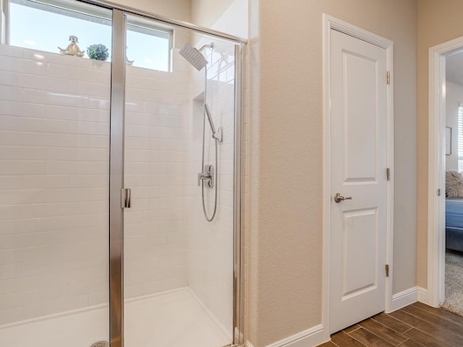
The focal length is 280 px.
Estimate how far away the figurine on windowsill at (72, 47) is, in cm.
215.6
